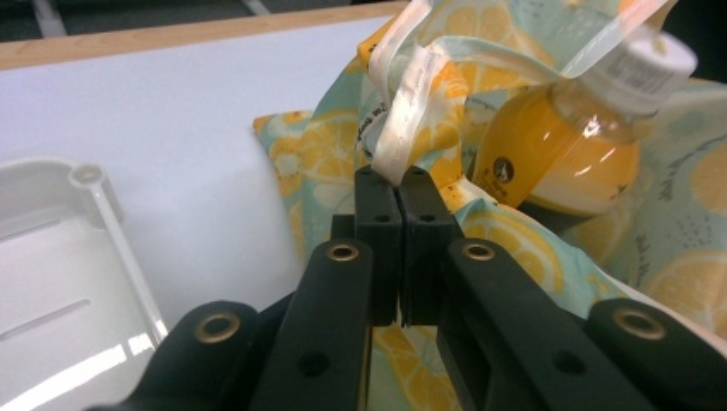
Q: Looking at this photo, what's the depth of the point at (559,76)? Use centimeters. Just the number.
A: 12.5
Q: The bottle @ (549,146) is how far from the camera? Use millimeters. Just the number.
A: 135
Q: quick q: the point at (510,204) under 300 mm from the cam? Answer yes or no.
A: Yes
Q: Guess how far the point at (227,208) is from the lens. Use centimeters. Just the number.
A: 24.0
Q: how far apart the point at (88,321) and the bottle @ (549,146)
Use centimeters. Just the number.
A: 22.1
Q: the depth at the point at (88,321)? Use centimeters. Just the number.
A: 18.0
